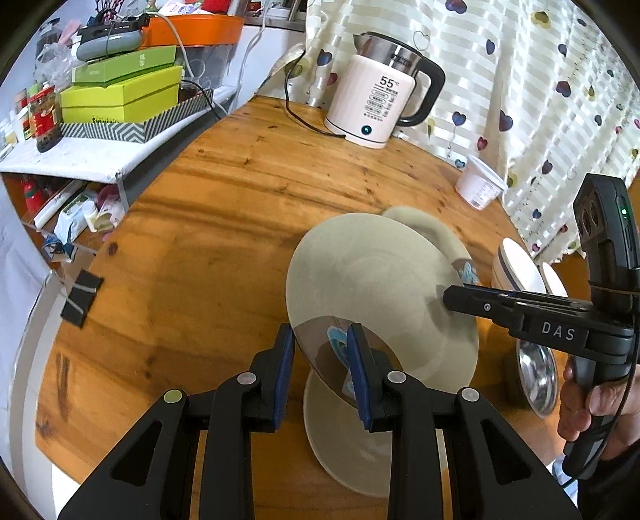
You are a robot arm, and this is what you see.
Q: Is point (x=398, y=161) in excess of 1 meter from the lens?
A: No
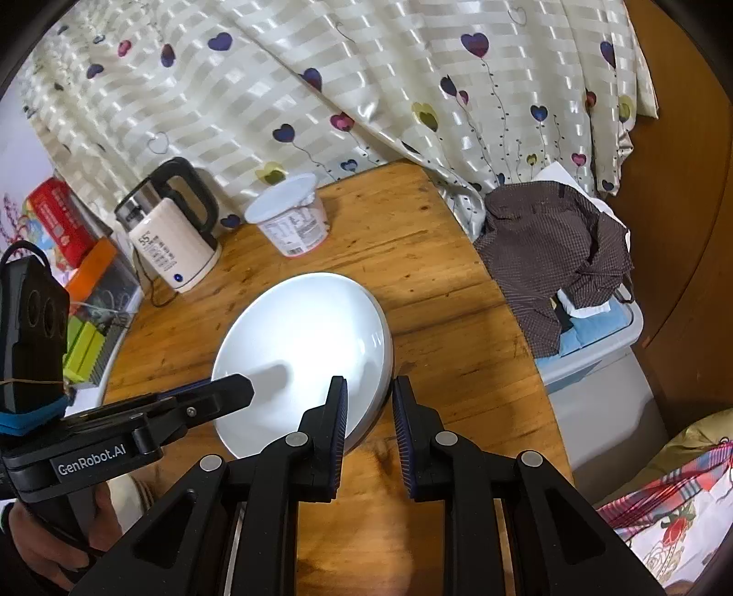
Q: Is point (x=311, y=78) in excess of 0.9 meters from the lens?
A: No
